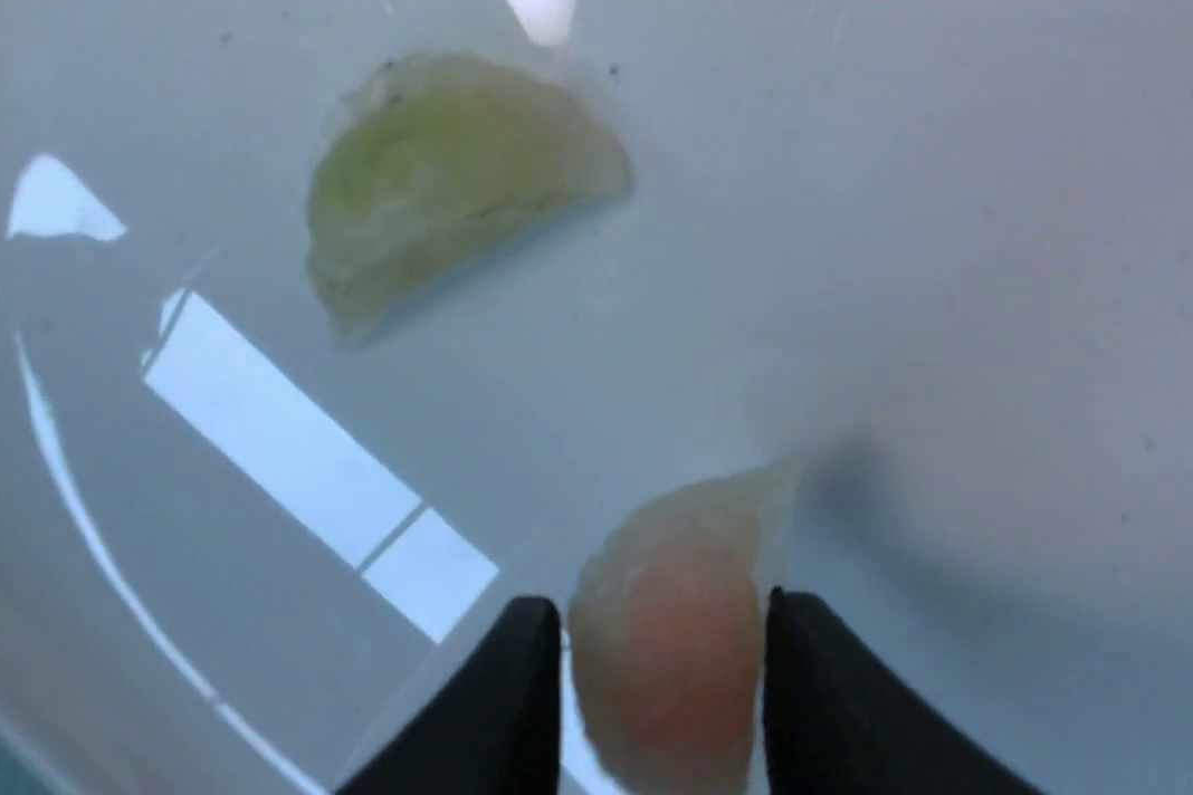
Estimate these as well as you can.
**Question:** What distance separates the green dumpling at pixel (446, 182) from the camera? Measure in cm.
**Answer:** around 14.3 cm

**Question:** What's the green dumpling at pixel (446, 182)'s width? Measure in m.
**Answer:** around 0.031 m

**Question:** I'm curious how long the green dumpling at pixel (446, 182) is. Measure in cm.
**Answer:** around 4.5 cm

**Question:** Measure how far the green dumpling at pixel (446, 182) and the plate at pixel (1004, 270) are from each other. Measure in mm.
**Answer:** around 76 mm

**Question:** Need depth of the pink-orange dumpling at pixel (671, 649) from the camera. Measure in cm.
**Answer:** around 11.5 cm

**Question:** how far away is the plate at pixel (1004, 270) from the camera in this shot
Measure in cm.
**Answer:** around 13.2 cm

